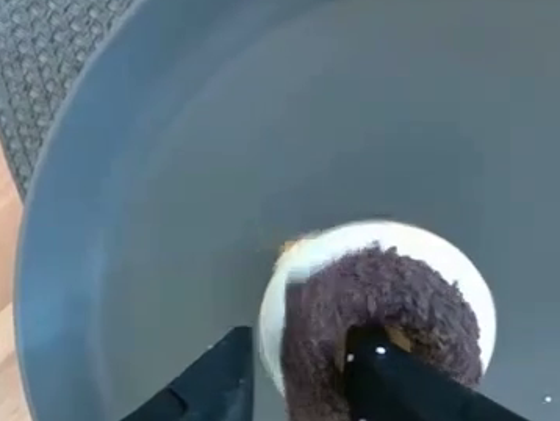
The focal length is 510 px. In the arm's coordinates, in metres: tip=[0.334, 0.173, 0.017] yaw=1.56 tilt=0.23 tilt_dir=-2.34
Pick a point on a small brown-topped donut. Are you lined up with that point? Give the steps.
Small brown-topped donut: pixel (398, 287)
Spot straight below the gripper: (285, 352)
Offset right in the image ≈ 0.021 m
Offset up in the image ≈ 0.018 m
Image right, in the arm's axes = (cos(yaw), sin(yaw)) = (cos(1.56), sin(1.56)) = (0.011, 1.000)
Image up, in the arm's axes = (-sin(yaw), cos(yaw)) = (-1.000, 0.011)
Move = offset right * image right + offset up * image up = 0.021 * (0.011, 1.000) + 0.018 * (-1.000, 0.011) = (-0.018, 0.021) m
Target = tip + move = (0.334, 0.173) + (-0.018, 0.021) = (0.316, 0.194) m
Length of the move = sqrt((-0.018)^2 + 0.021^2) = 0.028 m
Lined up (within 0.02 m)? 0.028 >= 0.02, so no
